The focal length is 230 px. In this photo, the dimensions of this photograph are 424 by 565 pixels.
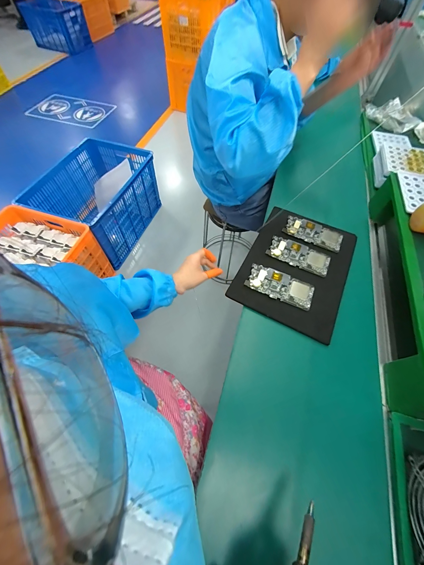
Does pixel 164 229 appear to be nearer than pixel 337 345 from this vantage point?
No

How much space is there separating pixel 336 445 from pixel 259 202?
0.75 m

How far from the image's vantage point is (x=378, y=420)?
1.340 ft

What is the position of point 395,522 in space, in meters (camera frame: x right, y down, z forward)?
(0.277, 0.361, 0.340)

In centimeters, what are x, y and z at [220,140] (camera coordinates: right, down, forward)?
(1.8, -32.5, 51.6)

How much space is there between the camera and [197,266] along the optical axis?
1.729 feet

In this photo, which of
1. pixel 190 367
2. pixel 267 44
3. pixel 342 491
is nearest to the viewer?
pixel 342 491

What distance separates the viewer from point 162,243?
151.0 centimetres

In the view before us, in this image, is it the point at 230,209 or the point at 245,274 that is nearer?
the point at 245,274

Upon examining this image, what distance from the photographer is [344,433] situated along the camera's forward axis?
40.9cm

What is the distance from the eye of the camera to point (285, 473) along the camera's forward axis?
1.287 ft

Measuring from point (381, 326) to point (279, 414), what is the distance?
30.9cm

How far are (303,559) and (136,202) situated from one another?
5.012 ft

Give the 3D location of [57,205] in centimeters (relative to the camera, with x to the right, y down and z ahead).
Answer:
(-95.2, -47.4, 139.3)

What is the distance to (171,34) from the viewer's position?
1.85 meters

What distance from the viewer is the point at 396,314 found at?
540 mm

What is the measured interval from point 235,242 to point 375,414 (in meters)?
1.21

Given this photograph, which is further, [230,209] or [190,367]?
[190,367]

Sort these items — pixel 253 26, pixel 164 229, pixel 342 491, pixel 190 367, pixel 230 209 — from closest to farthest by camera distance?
pixel 342 491 < pixel 253 26 < pixel 230 209 < pixel 190 367 < pixel 164 229

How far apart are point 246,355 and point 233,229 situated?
674 millimetres

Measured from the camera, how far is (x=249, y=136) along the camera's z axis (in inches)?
19.33

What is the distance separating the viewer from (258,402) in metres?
0.45

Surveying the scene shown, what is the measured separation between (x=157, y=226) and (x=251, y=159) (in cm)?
113.1
